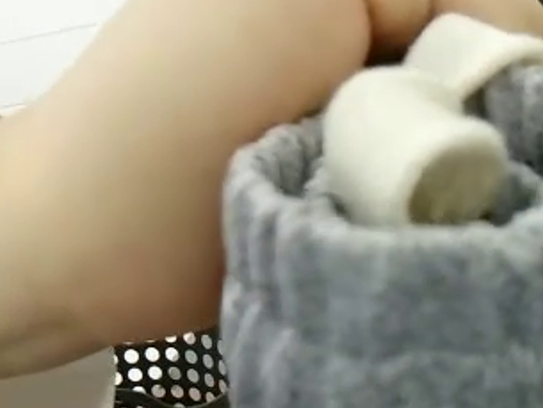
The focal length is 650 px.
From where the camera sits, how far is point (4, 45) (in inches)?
67.72

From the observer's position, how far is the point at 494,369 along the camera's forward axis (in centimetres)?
5.6

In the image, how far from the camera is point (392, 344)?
5.6 cm

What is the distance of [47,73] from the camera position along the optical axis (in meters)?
1.72

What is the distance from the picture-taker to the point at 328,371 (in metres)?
0.06

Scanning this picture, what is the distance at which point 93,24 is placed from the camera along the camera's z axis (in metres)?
1.67

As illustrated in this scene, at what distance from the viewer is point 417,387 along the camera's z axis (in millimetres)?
56

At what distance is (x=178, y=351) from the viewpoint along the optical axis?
2.058 feet
